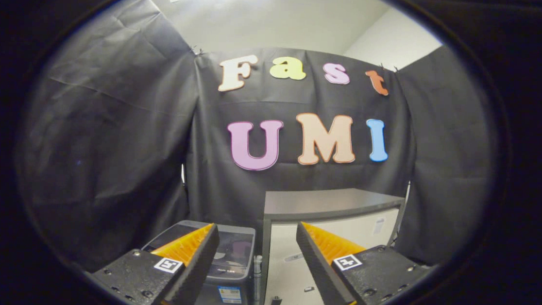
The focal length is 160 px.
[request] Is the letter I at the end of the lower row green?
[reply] No, the letter I at the end of the lower row is blue.
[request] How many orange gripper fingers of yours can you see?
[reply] Two.
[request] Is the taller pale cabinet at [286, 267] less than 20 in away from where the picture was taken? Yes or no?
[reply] Yes
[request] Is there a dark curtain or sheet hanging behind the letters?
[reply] Yes, there is.
